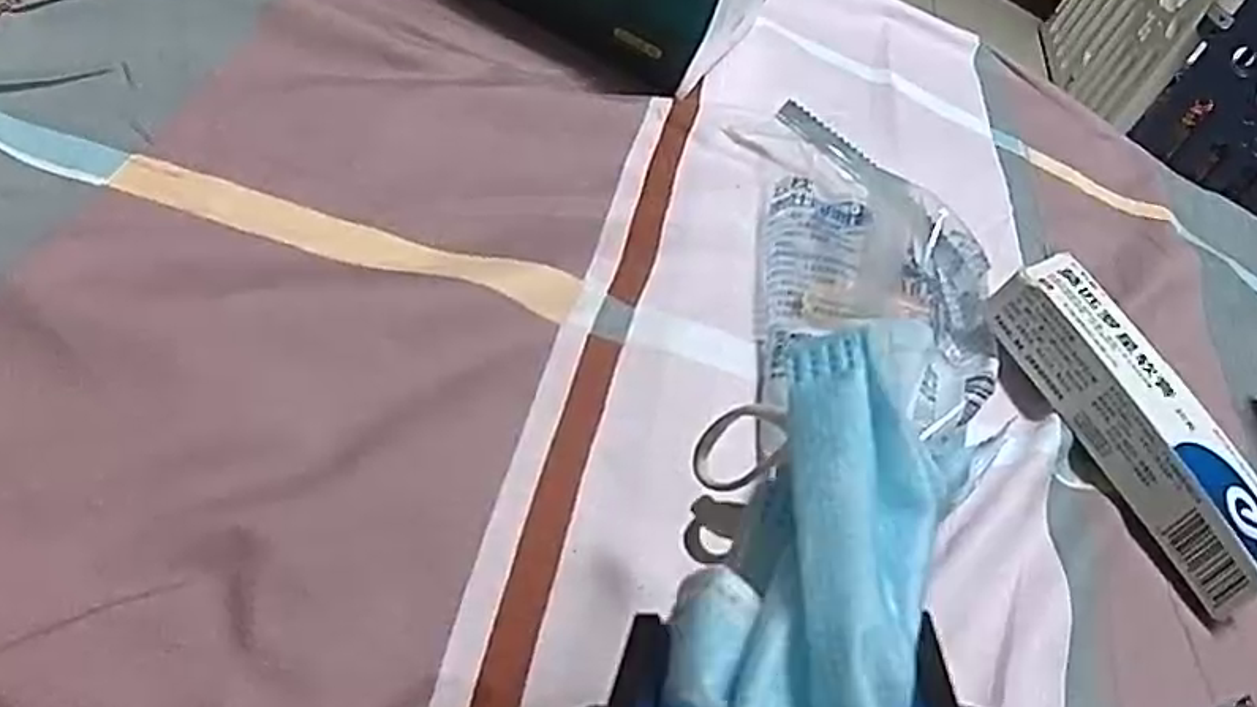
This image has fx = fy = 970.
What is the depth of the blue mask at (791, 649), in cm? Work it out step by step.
Physical size: about 2.8 cm
Edges: (669, 632), (915, 667)
Apparent size = sqrt((915 - 669)^2 + (667 - 632)^2) = 248 px
Depth = focal length * physical size / apparent size = 970 * 2.8 / 248 = 11.0 cm
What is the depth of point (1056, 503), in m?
0.29
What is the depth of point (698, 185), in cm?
31.1
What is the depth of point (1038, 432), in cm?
31.0
